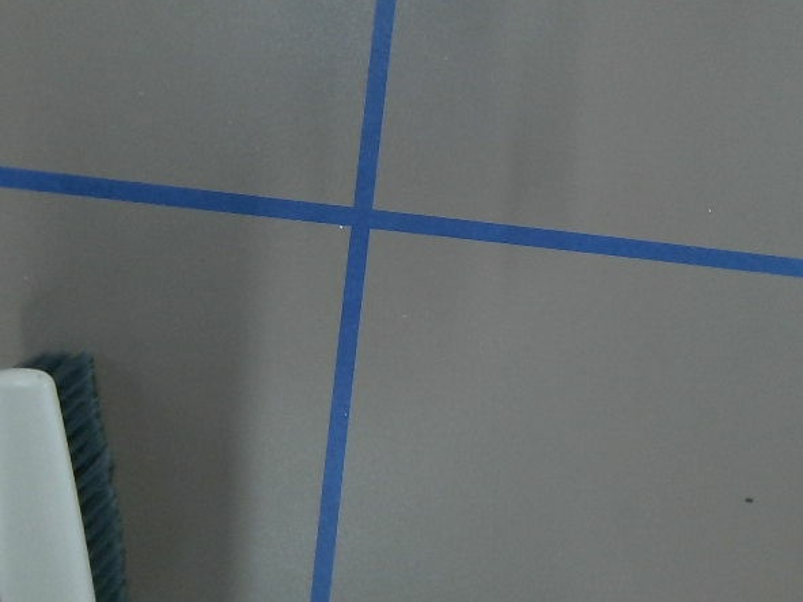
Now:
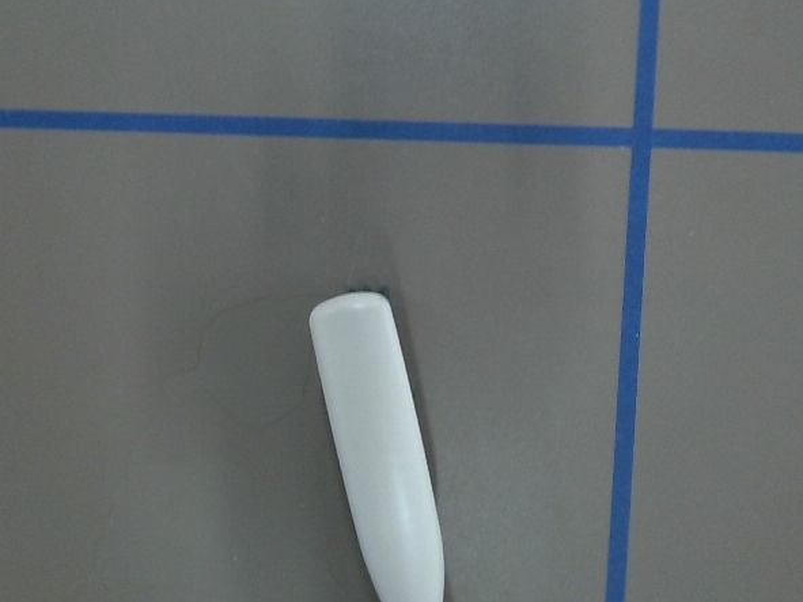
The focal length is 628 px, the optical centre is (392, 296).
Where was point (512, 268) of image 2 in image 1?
[225, 340]
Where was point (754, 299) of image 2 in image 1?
[462, 384]
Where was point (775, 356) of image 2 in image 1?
[479, 441]
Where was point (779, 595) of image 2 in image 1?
out of view
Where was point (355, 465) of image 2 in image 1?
[8, 548]
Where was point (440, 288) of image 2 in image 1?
[148, 356]
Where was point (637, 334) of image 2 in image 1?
[347, 414]
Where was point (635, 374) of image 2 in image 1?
[343, 453]
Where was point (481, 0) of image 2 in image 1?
[207, 65]
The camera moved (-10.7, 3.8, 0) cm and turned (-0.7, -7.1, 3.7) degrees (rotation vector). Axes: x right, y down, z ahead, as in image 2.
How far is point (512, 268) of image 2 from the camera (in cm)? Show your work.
In image 1: (225, 340)
Lens distortion: small
With the camera's turn undone = (225, 340) rotated by (0.7, 7.1, -3.7) degrees = (309, 339)
Shift in x = 309 - 512 = -203 px
Pixels from centre = 309 - 392 = -83 px
Depth = (focal length * move right - pixels from centre * move ahead) / shift = (628 * (-10.7) - (-83) * 0) / (-203) = (-6719.6 - 0) / (-203) = -6719.6 / (-203) = 33.1 cm
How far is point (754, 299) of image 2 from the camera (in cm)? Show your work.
In image 1: (462, 384)
Lens distortion: small
With the camera's turn undone = (462, 384) rotated by (0.7, 7.1, -3.7) degrees = (548, 371)
Shift in x = 548 - 754 = -206 px
Pixels from centre = 548 - 392 = 156 px
Depth = (focal length * move right - pixels from centre * move ahead) / shift = (628 * (-10.7) - 156 * 0) / (-206) = (-6719.6 - 0) / (-206) = -6719.6 / (-206) = 32.6 cm
